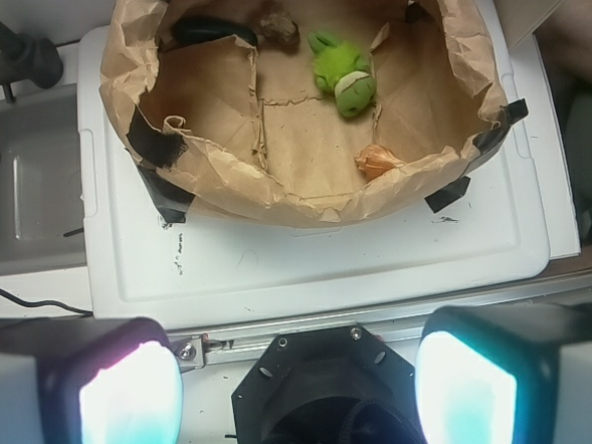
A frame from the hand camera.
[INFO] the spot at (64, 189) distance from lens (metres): 0.328
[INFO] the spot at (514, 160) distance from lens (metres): 0.304
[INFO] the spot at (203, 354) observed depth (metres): 0.290
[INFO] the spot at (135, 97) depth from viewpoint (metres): 0.171
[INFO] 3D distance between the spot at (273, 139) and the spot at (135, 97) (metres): 0.144
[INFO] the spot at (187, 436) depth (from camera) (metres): 0.291
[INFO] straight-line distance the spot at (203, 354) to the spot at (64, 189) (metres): 0.223
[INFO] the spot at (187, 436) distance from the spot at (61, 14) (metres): 0.419
